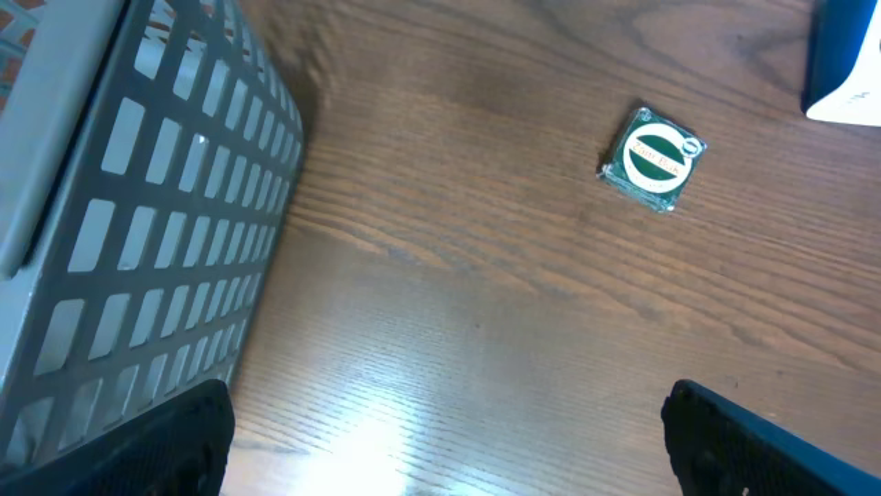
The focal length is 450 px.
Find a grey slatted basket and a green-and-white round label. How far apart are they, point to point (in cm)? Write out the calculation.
Grey slatted basket: at (152, 126), depth ≈ 16.9 cm
Green-and-white round label: at (658, 150), depth ≈ 35.7 cm
Difference in the image plane ≈ 28.5 cm
Depth difference = 35.7 − 16.9 = 18.8 cm
Straight-line distance = √(difference in the image plane² + depth difference²) = √(28.5² + 18.8²) = 34.1 cm
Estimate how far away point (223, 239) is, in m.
0.266
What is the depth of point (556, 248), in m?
0.381
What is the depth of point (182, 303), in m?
0.235
